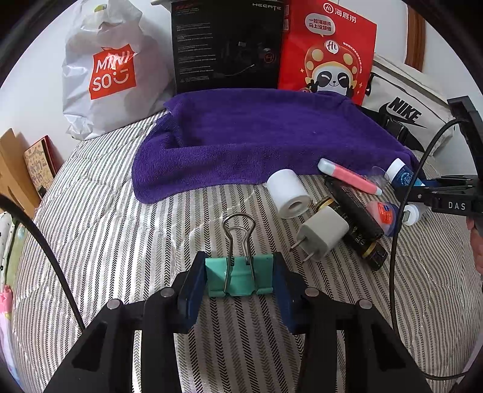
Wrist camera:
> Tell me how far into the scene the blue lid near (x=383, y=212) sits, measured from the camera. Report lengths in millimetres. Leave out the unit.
131
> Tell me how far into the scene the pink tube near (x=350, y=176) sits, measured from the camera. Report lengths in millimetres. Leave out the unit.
161
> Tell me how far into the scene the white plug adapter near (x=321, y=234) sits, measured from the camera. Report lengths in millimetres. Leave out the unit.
111
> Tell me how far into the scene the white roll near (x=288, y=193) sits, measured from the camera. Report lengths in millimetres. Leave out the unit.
135
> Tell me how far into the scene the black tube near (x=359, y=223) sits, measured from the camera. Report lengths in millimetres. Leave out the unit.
128
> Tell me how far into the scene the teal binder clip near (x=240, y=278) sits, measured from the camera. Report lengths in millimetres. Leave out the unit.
108
